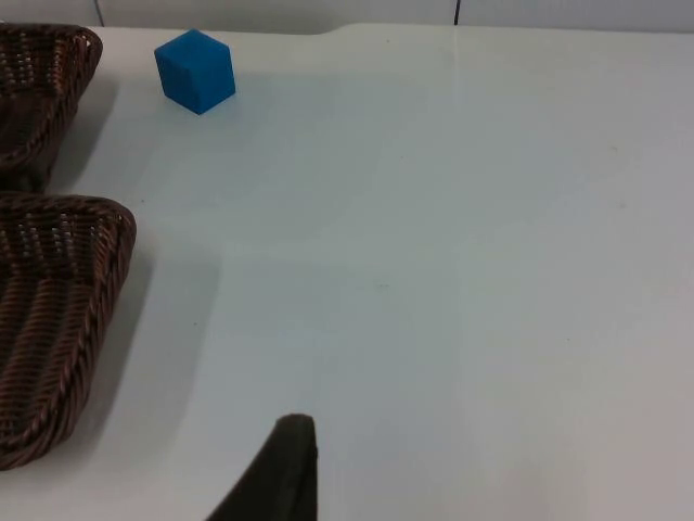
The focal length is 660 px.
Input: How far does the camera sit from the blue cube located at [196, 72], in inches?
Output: The camera is 23.4 in from the blue cube located at [196, 72].
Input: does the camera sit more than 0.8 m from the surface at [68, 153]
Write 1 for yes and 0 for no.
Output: 0
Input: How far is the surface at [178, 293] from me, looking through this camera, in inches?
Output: Maybe 19.3 in.
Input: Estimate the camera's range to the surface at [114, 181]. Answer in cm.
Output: 56.7 cm or so.
